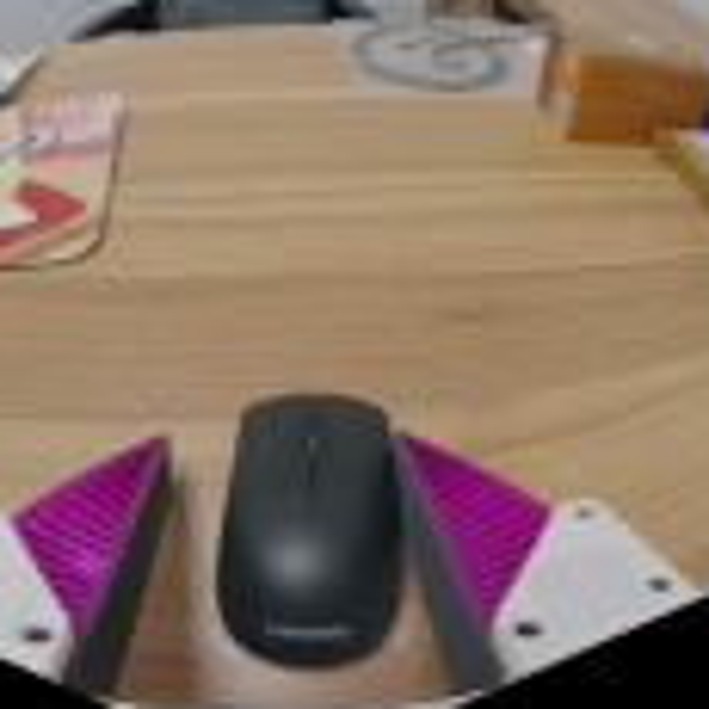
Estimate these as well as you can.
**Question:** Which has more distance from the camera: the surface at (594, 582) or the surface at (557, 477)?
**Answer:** The surface at (557, 477) is the more distant one.

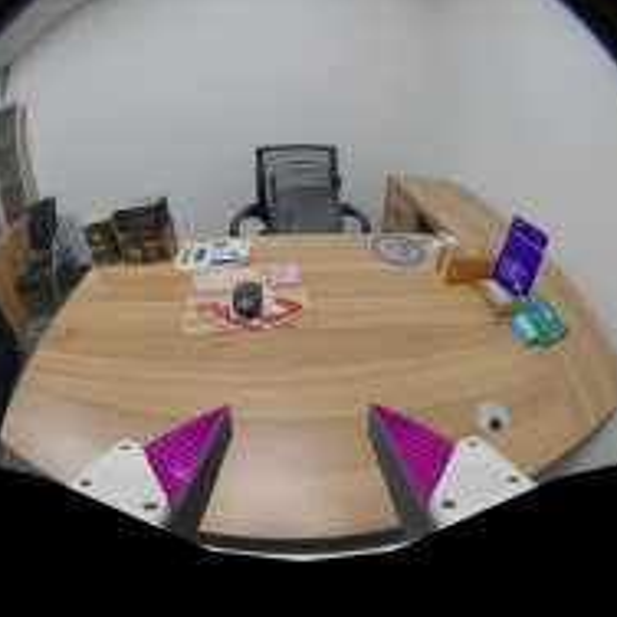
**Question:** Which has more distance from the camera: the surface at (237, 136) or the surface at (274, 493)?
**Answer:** The surface at (237, 136) is the more distant one.

